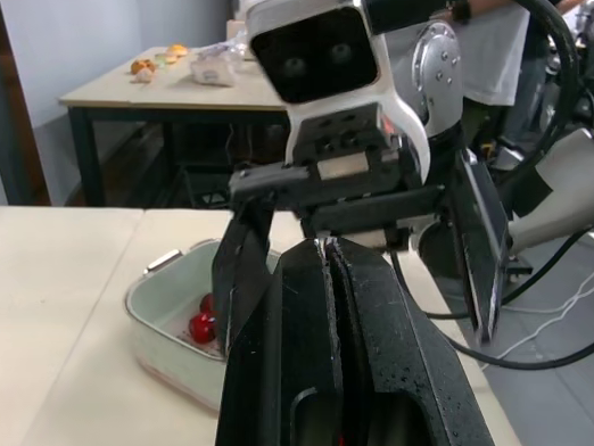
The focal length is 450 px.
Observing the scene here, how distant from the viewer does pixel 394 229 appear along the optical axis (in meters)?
0.179

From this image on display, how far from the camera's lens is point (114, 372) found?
393 mm

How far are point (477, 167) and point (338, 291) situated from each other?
0.403 ft

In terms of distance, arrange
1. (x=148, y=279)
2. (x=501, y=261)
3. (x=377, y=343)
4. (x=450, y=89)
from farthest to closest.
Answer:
(x=148, y=279) → (x=450, y=89) → (x=501, y=261) → (x=377, y=343)

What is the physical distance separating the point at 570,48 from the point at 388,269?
4.66 inches

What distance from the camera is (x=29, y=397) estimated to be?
0.368 metres

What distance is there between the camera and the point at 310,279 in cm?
7.3

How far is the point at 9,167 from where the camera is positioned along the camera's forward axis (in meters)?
1.013

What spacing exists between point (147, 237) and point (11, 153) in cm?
62.3

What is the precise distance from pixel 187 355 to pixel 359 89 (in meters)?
0.260

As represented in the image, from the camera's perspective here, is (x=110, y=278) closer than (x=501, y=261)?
No

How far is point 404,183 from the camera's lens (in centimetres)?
17.4

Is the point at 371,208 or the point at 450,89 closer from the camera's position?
the point at 371,208

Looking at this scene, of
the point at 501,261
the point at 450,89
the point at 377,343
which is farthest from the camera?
the point at 450,89

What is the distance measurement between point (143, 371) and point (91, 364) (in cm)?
5.1

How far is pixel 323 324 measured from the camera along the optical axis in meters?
0.065

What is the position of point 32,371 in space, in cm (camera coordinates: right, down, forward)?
(-23.8, 13.3, 39.3)

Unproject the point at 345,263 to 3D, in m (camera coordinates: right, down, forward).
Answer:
(0.008, 0.007, 0.079)

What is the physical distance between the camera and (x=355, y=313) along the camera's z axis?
0.223 feet

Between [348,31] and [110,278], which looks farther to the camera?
[110,278]

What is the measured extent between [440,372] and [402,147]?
122mm

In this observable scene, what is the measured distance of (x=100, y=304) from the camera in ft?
1.574

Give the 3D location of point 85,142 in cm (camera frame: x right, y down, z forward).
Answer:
(-55.4, -21.1, 115.6)
